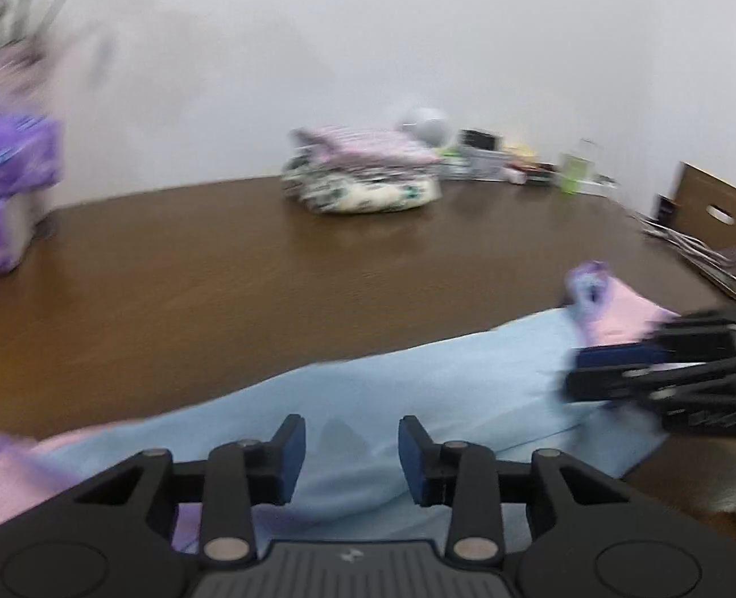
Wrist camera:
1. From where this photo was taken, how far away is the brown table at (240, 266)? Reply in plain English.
Along the camera's viewing axis, the brown table at (240, 266) is 36.3 centimetres out.
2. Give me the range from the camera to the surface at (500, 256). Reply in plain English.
From the lens, the surface at (500, 256) is about 45.6 centimetres away.
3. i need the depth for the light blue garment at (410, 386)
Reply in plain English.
The light blue garment at (410, 386) lies at roughly 24.1 centimetres from the camera.
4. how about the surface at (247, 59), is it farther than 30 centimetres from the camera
Yep
